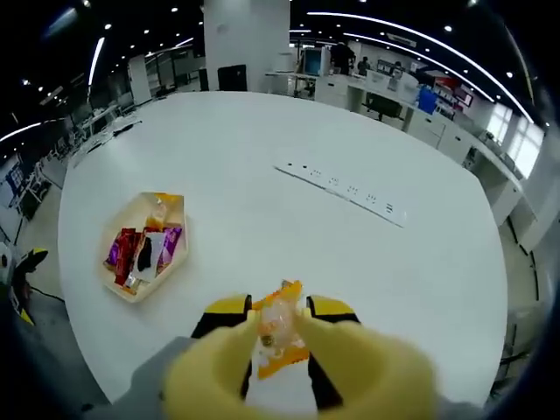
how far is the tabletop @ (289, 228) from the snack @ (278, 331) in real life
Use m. 0.191 m.
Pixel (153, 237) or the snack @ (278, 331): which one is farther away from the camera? Pixel (153, 237).
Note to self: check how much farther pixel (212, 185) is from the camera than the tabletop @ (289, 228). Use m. 0.067 m.
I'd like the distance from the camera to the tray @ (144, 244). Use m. 0.220 m.
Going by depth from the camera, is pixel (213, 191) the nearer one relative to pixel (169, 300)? No.
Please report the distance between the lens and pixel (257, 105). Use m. 0.728 m.
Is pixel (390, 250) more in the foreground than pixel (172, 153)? Yes.
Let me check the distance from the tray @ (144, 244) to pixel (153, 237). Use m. 0.019 m.
